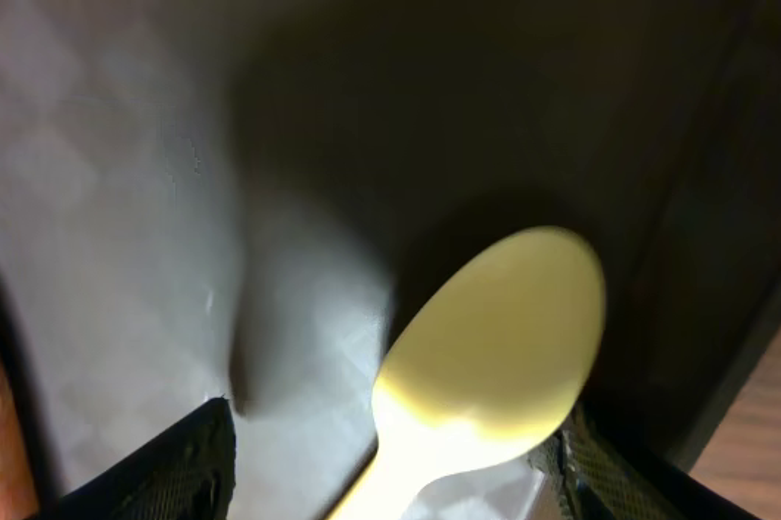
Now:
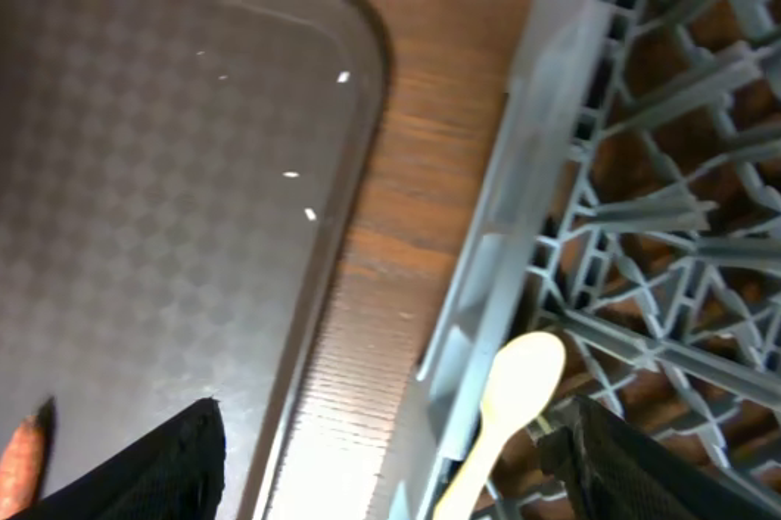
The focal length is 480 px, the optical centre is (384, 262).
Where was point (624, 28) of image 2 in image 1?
out of view
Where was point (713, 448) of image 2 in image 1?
out of view
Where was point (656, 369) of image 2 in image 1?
out of view
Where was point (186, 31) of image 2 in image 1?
out of view
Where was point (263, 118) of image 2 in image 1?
out of view
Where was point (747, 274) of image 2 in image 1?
out of view
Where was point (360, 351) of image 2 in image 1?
out of view
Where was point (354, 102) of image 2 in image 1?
out of view
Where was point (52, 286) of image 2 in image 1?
out of view
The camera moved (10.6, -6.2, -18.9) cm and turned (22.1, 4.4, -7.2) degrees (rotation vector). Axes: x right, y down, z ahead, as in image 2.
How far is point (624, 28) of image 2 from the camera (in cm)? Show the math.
Same point in image 1: out of view, so can't triangulate
Depth by eye ≈ 23.4 cm
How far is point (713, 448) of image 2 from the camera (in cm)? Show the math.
Same point in image 1: out of view, so can't triangulate
Depth by eye ≈ 24.3 cm
